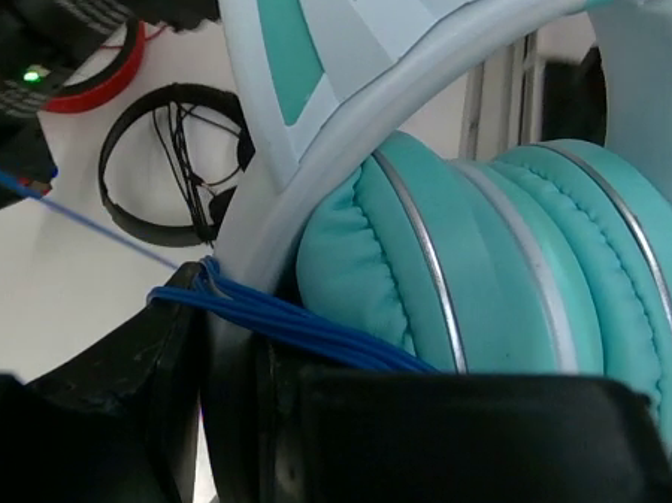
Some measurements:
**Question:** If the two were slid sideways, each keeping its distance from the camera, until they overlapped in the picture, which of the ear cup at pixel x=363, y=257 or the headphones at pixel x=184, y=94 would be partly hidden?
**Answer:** the headphones

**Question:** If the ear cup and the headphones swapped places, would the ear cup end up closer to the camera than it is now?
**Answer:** no

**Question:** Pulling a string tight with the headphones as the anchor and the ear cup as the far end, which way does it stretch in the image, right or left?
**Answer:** right

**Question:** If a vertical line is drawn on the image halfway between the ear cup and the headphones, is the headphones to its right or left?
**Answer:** left

